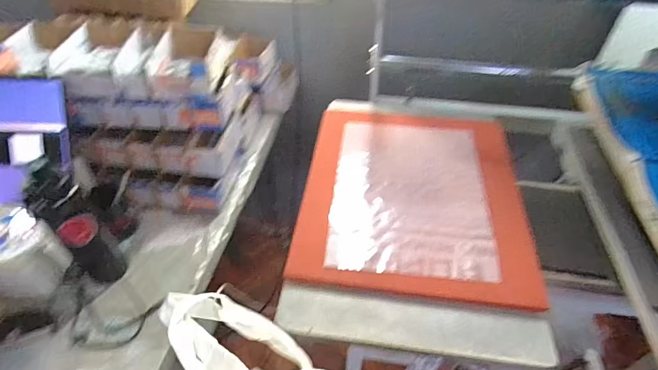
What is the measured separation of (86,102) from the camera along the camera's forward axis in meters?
0.814

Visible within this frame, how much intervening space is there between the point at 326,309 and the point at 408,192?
0.278 meters

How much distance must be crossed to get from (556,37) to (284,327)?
3.036ft

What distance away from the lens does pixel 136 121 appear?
810 millimetres

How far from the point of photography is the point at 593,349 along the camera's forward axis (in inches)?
45.02

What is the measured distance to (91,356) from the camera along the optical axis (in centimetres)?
65.0

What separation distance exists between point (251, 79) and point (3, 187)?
0.597 m

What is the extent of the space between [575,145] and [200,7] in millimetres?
1037

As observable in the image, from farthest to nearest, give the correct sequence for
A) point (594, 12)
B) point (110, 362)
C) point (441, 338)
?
point (594, 12), point (110, 362), point (441, 338)

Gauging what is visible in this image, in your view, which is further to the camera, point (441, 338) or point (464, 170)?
point (464, 170)

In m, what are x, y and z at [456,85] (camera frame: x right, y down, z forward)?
(0.376, -0.294, 1.132)

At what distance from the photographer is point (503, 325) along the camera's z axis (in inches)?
21.97

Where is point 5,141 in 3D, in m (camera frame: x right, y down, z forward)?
(-0.630, -0.084, 0.744)

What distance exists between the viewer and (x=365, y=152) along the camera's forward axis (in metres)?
0.830

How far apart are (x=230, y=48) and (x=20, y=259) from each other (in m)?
0.758

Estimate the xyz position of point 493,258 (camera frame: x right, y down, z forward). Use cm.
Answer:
(27.0, 12.1, 63.0)

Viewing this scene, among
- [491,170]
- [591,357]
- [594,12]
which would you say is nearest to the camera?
[491,170]

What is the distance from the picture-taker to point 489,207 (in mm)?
695

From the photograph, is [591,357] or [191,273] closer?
[191,273]

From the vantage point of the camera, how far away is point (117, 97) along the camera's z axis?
79.3cm

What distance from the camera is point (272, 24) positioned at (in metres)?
1.119

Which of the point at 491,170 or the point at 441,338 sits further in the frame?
the point at 491,170

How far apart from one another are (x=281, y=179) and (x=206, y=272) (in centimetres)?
84.7
